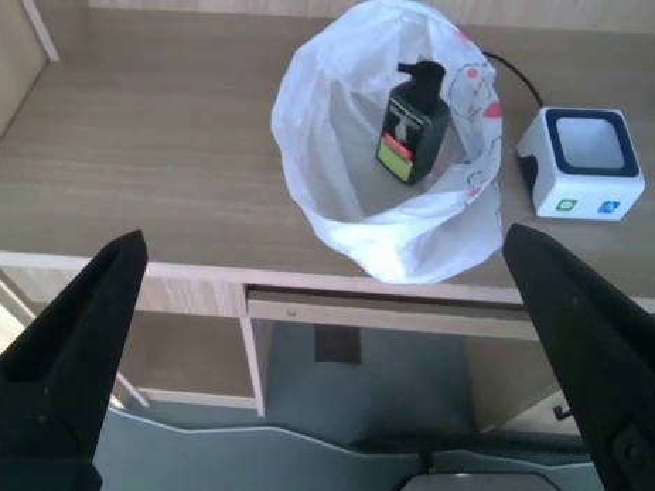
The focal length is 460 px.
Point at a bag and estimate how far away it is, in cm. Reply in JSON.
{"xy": [395, 212], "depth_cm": 40.5}
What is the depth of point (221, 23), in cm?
70.8
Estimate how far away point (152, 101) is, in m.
0.606
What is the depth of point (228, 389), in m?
1.007
